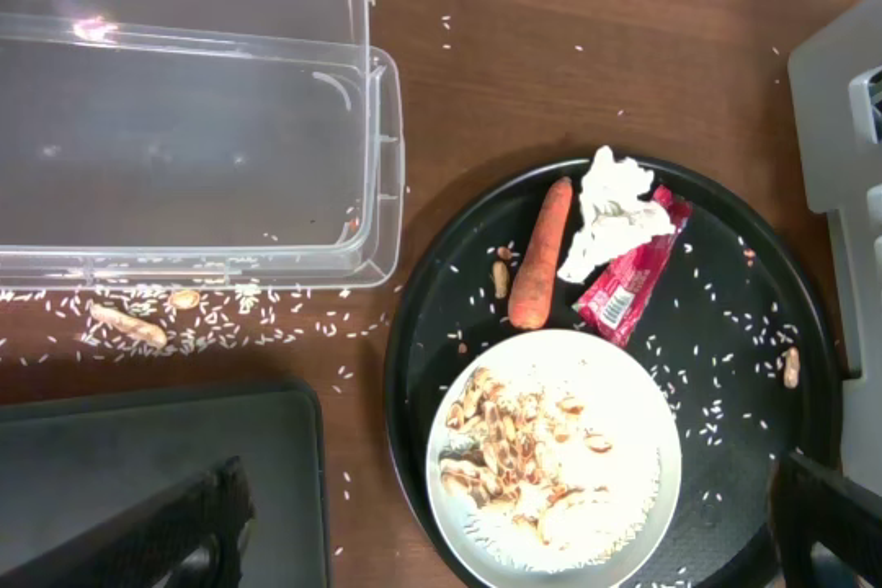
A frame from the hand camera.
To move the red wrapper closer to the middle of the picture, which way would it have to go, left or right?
Left.
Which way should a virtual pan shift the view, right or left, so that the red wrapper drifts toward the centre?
Right.
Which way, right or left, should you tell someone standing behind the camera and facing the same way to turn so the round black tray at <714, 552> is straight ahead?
Right.
